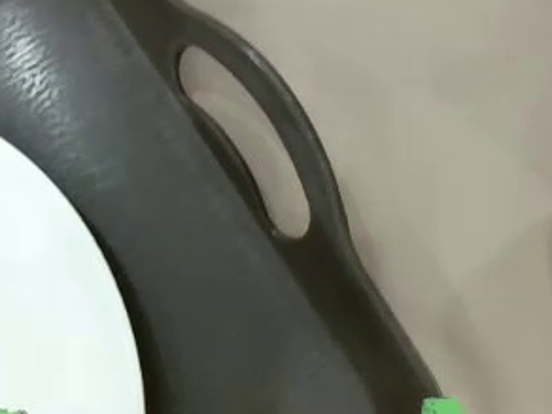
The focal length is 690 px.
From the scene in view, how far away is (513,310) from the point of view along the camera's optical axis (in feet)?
0.844

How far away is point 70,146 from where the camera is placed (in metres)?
0.269

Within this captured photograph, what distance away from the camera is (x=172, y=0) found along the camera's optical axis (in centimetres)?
24.9

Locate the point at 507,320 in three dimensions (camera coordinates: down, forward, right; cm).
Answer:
(4.4, 25.7, 9.1)

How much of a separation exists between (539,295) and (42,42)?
9.07 inches

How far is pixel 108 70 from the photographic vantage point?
27.4cm

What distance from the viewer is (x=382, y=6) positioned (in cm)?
27.8

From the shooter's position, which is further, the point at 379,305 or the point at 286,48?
the point at 286,48

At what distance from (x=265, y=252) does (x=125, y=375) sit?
0.231 ft

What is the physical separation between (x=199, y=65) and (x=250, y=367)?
0.122 meters

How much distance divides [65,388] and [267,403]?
76 millimetres

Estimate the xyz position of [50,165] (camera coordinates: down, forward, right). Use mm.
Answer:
(-17, 267, -91)

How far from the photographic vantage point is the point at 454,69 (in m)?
0.273

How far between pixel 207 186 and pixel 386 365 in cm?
9.7

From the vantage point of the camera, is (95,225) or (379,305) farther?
(95,225)

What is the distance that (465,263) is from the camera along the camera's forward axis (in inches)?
10.26

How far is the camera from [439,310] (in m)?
0.258

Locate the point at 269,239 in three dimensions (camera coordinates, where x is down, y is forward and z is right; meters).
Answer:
(0.012, 0.262, -0.002)

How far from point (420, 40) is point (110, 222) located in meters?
0.146

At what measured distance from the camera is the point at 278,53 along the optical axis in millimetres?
275
